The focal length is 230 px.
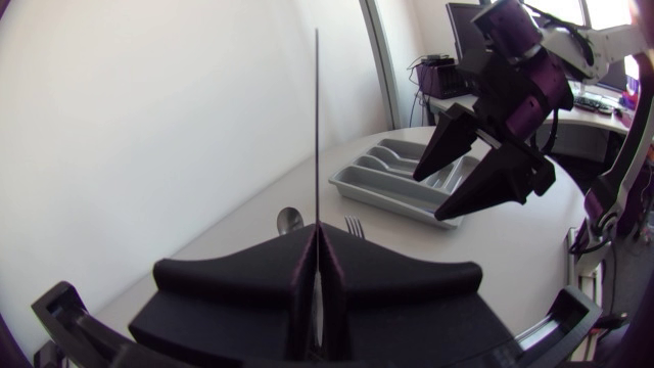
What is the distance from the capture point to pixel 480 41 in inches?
33.53

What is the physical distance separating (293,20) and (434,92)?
2.903 feet

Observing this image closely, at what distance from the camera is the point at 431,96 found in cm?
123.5

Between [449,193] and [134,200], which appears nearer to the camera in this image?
[449,193]

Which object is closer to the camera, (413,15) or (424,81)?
(424,81)

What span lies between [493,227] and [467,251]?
0.092m

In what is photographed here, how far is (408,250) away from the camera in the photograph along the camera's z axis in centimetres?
40.8

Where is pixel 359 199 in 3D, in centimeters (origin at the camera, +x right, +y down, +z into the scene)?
(10.7, 8.5, 58.5)

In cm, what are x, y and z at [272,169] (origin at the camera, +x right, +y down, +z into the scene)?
(-16.4, 0.9, 83.1)

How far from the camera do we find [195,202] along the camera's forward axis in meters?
0.640

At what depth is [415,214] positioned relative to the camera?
1.491 feet

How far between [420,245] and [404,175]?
0.795 ft

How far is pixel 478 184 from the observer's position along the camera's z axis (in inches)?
5.70

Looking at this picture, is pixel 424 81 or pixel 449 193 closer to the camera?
pixel 449 193

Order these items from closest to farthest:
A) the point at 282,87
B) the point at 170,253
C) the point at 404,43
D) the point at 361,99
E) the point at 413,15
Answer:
the point at 170,253 → the point at 282,87 → the point at 361,99 → the point at 404,43 → the point at 413,15

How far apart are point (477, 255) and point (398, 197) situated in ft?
0.843

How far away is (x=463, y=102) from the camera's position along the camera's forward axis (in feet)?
3.468

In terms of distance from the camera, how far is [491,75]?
12.9 centimetres

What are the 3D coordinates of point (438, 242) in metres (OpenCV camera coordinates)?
(0.240, 0.150, 0.396)

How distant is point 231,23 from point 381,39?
569 mm

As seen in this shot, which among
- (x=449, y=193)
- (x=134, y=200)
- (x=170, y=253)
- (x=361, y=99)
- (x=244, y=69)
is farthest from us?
(x=361, y=99)

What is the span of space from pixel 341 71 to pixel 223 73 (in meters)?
0.585

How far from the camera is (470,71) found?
0.143m
